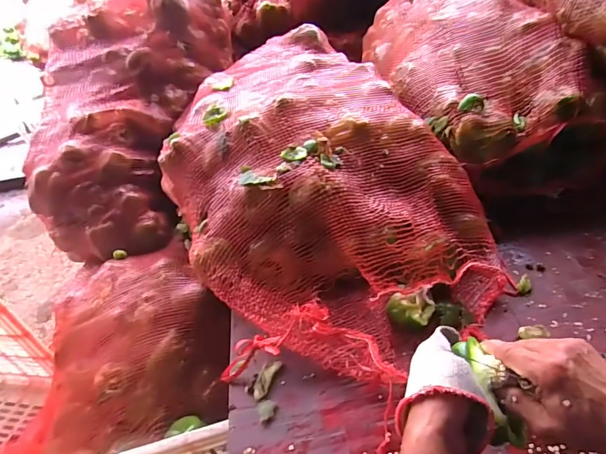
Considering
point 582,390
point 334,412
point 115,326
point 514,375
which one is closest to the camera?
point 582,390

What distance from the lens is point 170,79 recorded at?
939mm

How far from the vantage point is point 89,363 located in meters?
0.759

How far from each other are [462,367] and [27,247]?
1470 mm

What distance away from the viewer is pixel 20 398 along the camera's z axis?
1003 mm

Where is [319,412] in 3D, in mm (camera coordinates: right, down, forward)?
(22, 240, 530)

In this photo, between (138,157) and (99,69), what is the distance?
0.231 meters

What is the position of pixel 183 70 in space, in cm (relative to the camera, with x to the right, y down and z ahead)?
(-26.6, -35.1, 94.1)

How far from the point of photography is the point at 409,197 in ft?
2.027

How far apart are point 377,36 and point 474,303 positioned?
2.444 ft

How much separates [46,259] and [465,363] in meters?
1.374

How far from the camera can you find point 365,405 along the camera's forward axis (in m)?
0.523

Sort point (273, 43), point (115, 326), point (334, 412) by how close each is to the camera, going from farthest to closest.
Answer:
point (273, 43) > point (115, 326) > point (334, 412)

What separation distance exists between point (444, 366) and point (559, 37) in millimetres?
679

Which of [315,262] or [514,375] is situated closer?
[514,375]

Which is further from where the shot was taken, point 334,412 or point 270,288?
point 270,288

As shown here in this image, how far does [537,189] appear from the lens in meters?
0.708

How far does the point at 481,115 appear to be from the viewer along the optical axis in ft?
2.226

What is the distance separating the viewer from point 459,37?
2.552 feet

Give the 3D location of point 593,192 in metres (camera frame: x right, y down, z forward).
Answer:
(0.601, -0.071, 0.801)

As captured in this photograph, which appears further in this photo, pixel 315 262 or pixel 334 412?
pixel 315 262

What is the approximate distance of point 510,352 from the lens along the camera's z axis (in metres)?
0.372

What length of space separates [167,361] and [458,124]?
65.2 centimetres
